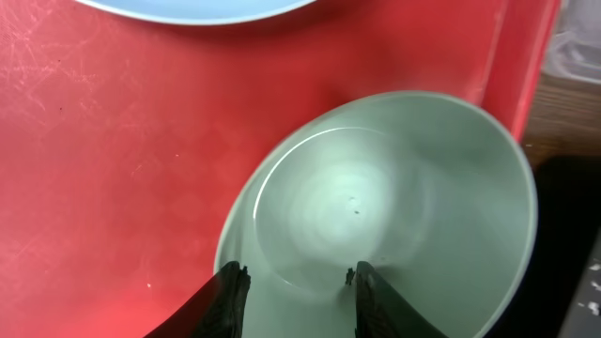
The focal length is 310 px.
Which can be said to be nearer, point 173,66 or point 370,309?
point 370,309

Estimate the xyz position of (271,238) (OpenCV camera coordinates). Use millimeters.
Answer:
(-13, 31, 137)

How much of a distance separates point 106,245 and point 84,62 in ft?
0.240

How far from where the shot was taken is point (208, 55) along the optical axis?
11.7 centimetres

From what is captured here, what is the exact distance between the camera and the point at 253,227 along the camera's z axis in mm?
133

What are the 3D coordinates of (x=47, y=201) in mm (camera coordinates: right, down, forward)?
(-99, 12, 117)

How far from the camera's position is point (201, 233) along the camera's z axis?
0.136 metres

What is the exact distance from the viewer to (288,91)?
12.8 cm

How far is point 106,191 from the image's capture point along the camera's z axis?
0.122 metres

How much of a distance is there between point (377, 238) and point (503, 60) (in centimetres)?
10.4

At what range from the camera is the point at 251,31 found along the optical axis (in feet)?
0.388

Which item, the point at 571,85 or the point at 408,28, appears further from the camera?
the point at 571,85

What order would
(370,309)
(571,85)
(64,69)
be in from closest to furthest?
1. (370,309)
2. (64,69)
3. (571,85)

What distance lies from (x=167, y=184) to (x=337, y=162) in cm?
7.3

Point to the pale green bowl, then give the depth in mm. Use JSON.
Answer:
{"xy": [394, 188], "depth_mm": 140}

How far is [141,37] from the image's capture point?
11.0 centimetres

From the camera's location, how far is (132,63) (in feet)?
0.366

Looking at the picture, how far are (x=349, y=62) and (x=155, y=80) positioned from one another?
0.258ft

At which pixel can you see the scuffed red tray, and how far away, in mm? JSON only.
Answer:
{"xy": [114, 141], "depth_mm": 117}
